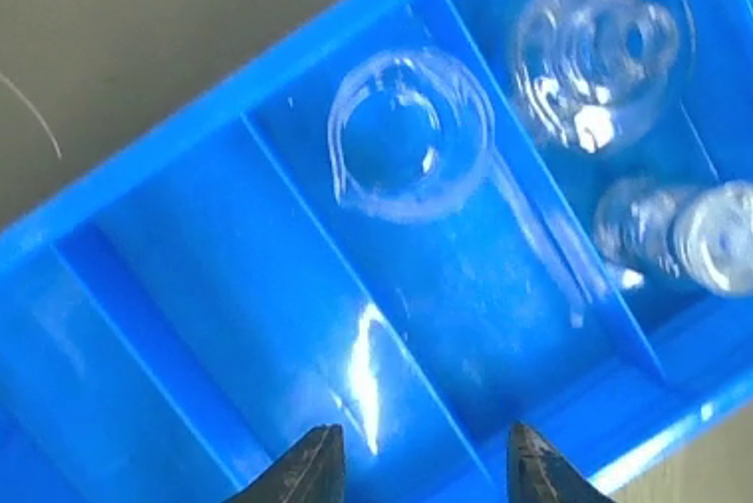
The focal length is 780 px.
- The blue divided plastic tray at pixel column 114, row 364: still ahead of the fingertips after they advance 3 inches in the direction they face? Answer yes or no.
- Yes
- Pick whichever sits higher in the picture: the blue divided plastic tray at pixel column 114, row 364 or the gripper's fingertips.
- The blue divided plastic tray at pixel column 114, row 364
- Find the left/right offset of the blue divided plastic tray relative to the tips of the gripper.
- Left by 5.4 inches
